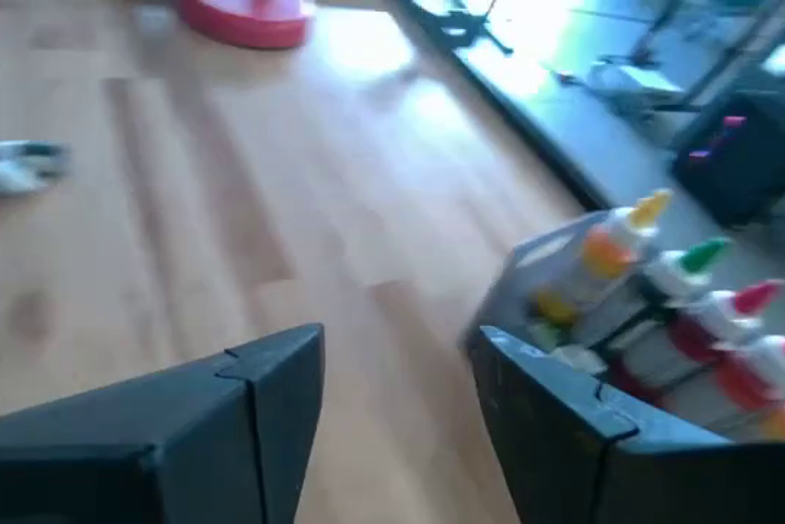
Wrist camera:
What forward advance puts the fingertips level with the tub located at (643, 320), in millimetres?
179 millimetres.

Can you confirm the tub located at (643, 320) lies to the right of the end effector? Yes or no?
Yes.

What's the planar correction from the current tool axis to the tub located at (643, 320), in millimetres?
174 millimetres right / 88 millimetres down.

